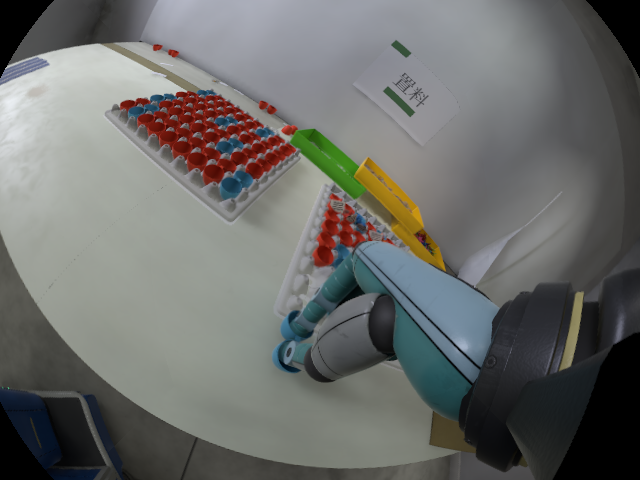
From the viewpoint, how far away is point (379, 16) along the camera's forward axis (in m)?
0.373

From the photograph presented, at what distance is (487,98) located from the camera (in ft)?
1.442

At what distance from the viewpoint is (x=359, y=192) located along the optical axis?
1.784 feet

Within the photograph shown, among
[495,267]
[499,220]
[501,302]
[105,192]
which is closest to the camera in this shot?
[105,192]

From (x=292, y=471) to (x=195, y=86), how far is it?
4.812 ft

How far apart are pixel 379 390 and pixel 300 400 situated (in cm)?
12.6

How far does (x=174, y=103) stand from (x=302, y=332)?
0.440 meters

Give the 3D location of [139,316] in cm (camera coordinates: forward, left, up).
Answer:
(13.1, 15.4, -6.5)

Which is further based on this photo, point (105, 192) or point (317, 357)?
point (105, 192)

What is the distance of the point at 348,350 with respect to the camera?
0.280 feet

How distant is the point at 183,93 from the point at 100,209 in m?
0.343

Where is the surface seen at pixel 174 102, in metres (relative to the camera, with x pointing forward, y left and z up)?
(0.283, 0.274, 0.259)

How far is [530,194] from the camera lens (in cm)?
56.7

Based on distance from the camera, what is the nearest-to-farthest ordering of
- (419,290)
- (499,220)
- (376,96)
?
1. (419,290)
2. (376,96)
3. (499,220)

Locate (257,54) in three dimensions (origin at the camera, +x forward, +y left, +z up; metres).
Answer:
(0.500, 0.204, 0.605)

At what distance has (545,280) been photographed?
2.527 ft

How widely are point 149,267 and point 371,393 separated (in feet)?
0.973

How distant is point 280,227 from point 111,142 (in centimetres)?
30.2

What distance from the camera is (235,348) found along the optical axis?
174 mm

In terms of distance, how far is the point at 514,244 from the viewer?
2.328ft

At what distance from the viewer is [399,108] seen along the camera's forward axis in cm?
54.8

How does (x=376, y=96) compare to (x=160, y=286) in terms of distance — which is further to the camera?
(x=376, y=96)

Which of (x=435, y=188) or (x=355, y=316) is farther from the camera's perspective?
(x=435, y=188)
